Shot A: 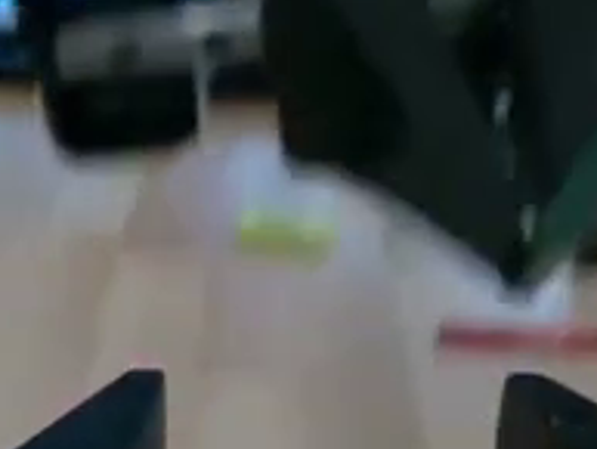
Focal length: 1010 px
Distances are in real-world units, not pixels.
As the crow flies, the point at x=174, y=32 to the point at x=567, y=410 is 0.146 m.
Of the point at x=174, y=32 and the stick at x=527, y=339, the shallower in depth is the point at x=174, y=32.
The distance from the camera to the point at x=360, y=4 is 0.187 m.
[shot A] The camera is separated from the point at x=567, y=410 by 0.093 m.
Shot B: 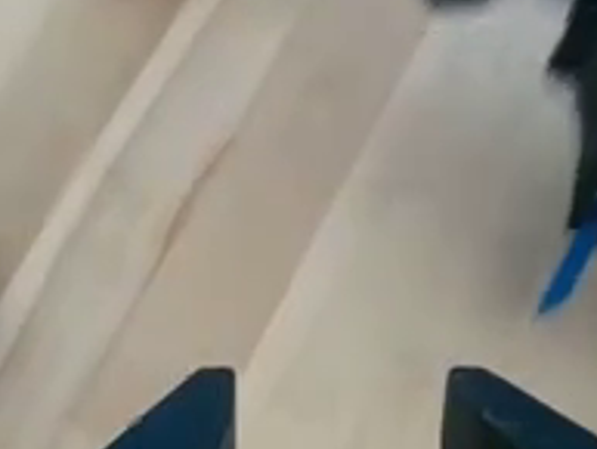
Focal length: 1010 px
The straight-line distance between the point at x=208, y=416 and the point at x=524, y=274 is 0.303 m.
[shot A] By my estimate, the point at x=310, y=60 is 0.201 m from the camera.
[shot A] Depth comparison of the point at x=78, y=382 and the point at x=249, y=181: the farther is the point at x=249, y=181.
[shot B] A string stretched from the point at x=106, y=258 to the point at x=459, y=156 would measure 0.142 m.
